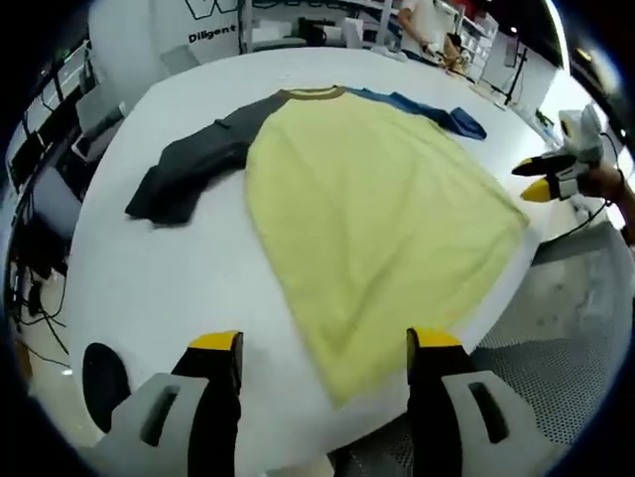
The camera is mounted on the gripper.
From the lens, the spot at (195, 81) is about 426 mm away.
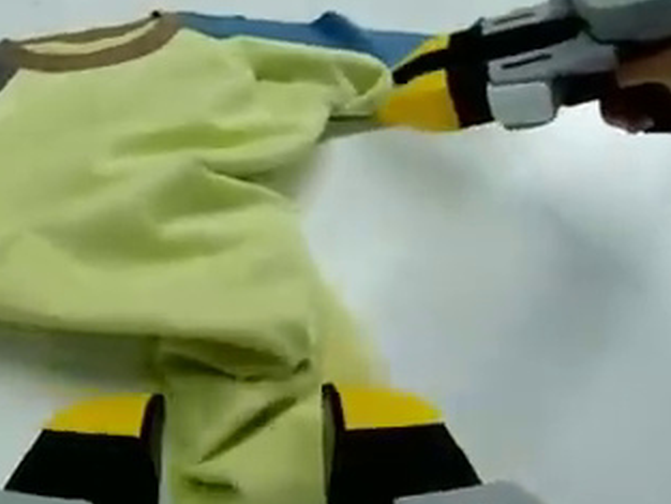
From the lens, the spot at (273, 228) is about 142 mm away.
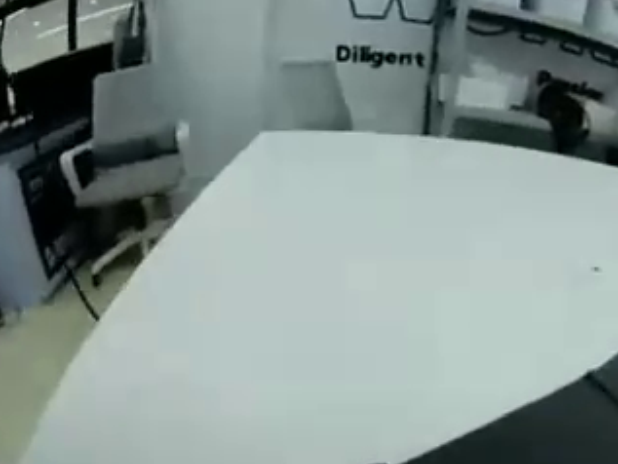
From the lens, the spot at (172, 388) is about 247 mm away.
